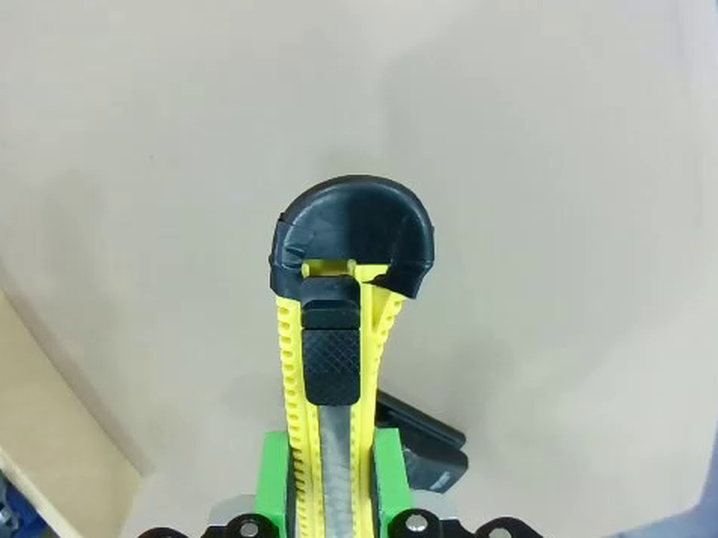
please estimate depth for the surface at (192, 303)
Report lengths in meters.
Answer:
0.305 meters.
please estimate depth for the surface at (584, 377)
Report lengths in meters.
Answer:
0.327 meters.
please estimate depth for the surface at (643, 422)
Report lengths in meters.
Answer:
0.343 meters.
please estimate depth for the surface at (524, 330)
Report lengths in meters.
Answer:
0.314 meters.
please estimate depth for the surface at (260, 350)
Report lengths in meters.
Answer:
0.317 meters.
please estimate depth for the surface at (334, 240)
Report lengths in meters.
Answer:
0.115 meters.
